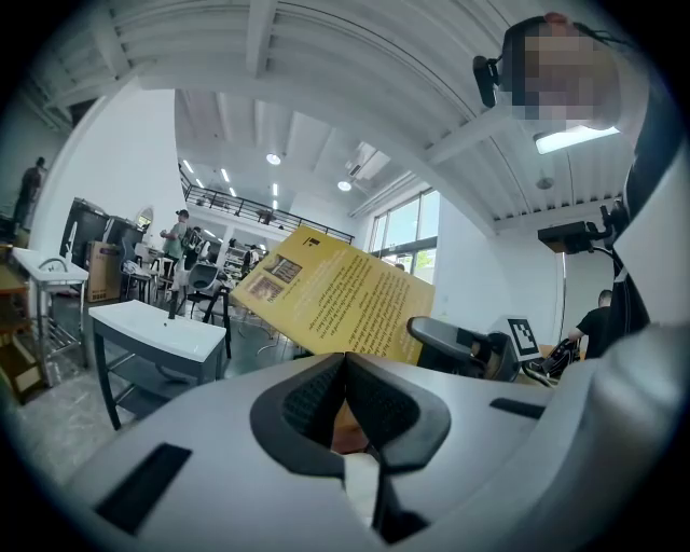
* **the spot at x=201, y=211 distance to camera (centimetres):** 526.1
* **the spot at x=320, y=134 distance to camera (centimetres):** 418.6
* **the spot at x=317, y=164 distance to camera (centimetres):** 562.6
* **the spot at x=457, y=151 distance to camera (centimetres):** 130.5
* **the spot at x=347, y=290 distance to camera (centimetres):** 19.5
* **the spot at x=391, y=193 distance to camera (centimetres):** 573.8
